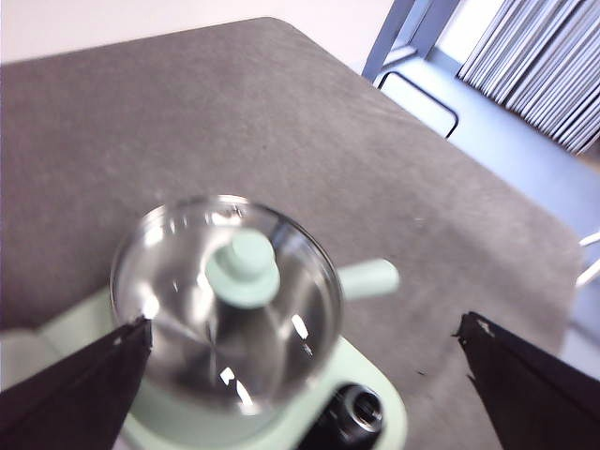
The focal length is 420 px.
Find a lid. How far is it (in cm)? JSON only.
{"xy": [238, 291], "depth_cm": 26.7}
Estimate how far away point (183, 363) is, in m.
0.25
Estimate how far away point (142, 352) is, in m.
0.12
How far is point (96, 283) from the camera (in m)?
0.41
